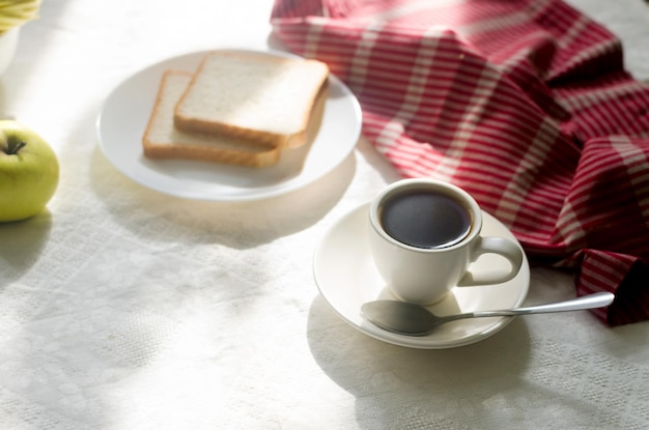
So which is further, the white coffee cup or the white plate at pixel 210,175?
Options: the white plate | the white coffee cup
Answer:
the white plate
Guess how far the spoon handle at pixel 556,306 is from the lens.
Options: 91.3 in | 13.1 in | 25.1 in | 47.8 in
Answer:
25.1 in
how far is it the metal spoon at pixel 431,321 to the white coffee cup at pixel 432,240
Options: 3.7 in | 0.5 in | 1.9 in | 0.9 in
Answer:
1.9 in
Distance of the spot at 87,124 from camera < 10 in?
Options: Yes | No
Answer:
No
Is the metal spoon more distant from the camera than 10 in?
Options: No | Yes
Answer:
Yes
For the slice of toasted bread at pixel 252,97 and the spot at 626,315, whose distance to the camera is larger?
Options: the slice of toasted bread at pixel 252,97 | the spot at 626,315
Answer:
the slice of toasted bread at pixel 252,97
Report the depth value at the spot at 208,121.
Options: 30.4 in | 48.1 in | 76.2 in | 120.8 in
Answer:
30.4 in
